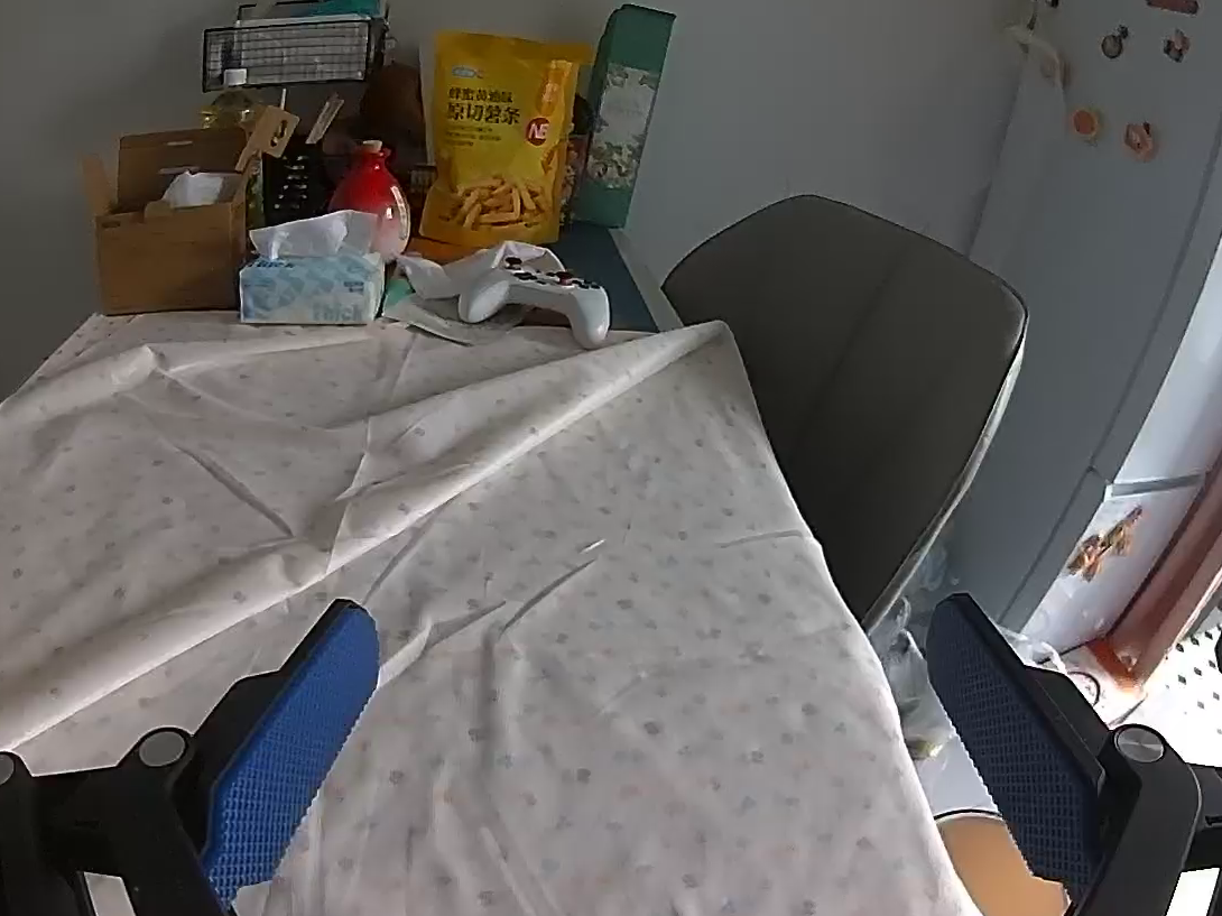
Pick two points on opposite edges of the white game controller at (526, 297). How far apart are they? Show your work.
Actual size ≈ 14.2 cm
Opposite edges: (471, 286), (609, 315)
Size in the image = √((609 - 471)² + (315 - 286)²) = 141 px
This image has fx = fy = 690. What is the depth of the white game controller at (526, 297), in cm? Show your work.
Depth = focal length × actual size / size in the image = 690 × 14.2 / 141 = 69.5 cm
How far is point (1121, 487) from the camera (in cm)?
96.5
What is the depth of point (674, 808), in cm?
28.7
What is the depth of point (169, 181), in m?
0.570
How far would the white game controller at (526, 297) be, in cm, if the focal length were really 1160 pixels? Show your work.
Depth = focal length × actual size / size in the image = 1160 × 14.2 / 141 = 116.8 cm
